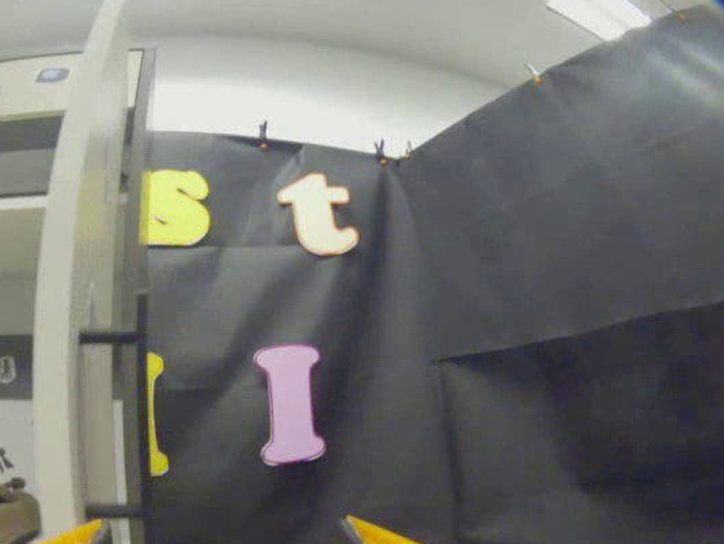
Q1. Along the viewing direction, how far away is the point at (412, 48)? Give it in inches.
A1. 73.9 inches or so.

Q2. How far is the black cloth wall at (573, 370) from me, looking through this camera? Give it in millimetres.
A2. Close to 853 millimetres.

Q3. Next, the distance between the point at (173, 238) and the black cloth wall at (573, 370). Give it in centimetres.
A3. Approximately 97.5 centimetres.

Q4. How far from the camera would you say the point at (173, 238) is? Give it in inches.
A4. About 38.0 inches from the camera.

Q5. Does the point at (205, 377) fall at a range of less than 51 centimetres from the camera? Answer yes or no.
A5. No.

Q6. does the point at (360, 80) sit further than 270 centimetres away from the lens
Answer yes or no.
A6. No.

